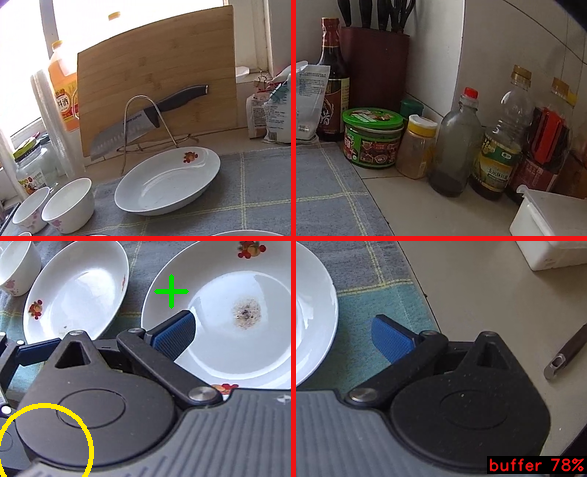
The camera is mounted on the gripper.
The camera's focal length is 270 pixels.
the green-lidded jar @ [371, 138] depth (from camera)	37.7 cm
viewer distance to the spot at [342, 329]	24.5 cm
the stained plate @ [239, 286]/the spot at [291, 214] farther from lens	The spot at [291, 214]
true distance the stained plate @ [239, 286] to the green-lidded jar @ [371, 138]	29.2 cm
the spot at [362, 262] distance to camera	29.4 cm
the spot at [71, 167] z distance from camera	46.0 cm
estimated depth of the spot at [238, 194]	38.7 cm
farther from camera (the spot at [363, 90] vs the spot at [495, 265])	The spot at [363, 90]
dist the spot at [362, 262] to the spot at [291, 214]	11.3 cm
